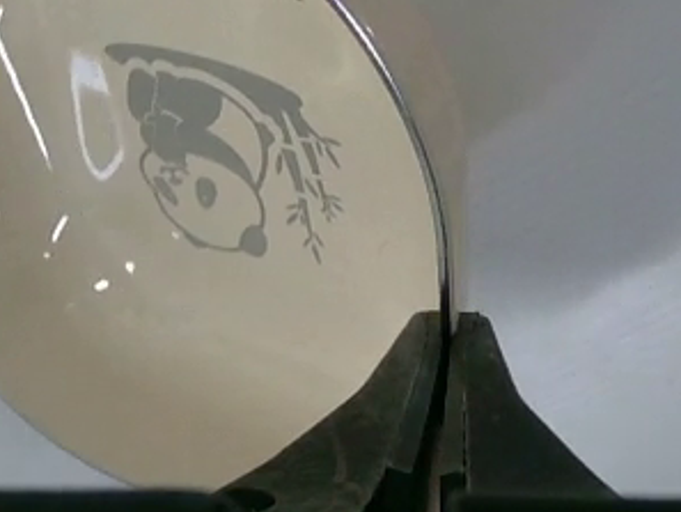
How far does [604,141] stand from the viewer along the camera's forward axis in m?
0.24

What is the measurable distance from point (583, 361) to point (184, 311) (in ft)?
0.39

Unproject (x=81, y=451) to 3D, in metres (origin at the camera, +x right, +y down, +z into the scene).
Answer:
(-0.059, 0.045, 0.221)

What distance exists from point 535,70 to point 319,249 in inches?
3.46

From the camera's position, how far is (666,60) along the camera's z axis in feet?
0.73

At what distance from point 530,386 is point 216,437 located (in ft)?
0.35

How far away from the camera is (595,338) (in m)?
0.26

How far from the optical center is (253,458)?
0.21 metres

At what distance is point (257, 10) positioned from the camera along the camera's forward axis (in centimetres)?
16.7

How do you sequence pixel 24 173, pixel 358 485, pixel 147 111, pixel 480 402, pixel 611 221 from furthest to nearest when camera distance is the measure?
pixel 611 221 > pixel 24 173 > pixel 147 111 > pixel 480 402 > pixel 358 485

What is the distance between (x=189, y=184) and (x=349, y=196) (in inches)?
1.67

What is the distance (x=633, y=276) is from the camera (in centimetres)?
25.0

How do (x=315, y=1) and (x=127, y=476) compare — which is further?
(x=127, y=476)

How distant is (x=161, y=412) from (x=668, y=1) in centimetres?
16.0

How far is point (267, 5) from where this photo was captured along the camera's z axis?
0.17 meters

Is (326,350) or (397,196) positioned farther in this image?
(326,350)

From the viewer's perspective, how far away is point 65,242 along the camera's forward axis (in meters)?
0.23

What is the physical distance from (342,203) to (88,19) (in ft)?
0.21

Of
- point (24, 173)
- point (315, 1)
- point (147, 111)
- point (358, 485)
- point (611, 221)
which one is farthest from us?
point (611, 221)

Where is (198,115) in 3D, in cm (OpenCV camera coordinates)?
(-2.8, -2.9, 19.0)

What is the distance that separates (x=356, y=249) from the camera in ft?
0.60

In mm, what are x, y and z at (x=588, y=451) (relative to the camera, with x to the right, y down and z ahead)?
(78, 62, 278)

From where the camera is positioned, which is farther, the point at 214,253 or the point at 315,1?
the point at 214,253
